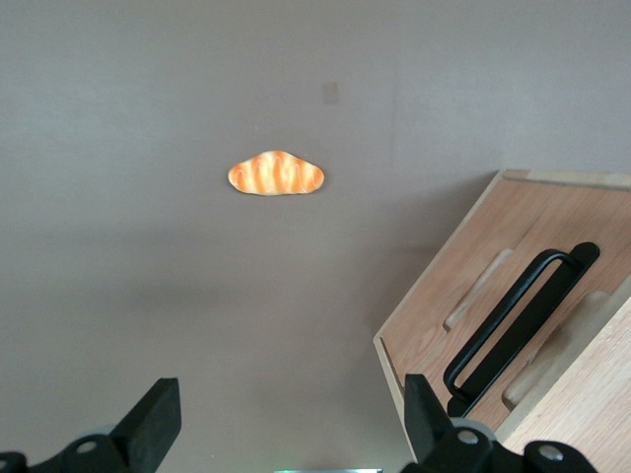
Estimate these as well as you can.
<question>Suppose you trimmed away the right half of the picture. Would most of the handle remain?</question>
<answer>No.</answer>
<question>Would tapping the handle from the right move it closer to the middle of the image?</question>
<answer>Yes.</answer>
